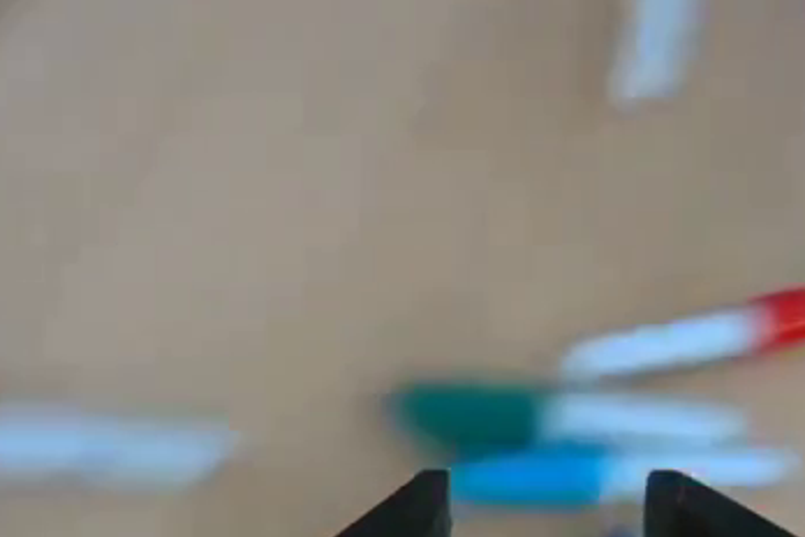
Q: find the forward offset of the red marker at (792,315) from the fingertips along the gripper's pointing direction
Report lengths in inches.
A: 3.9
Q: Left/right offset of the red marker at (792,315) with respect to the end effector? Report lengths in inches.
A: right: 3.2
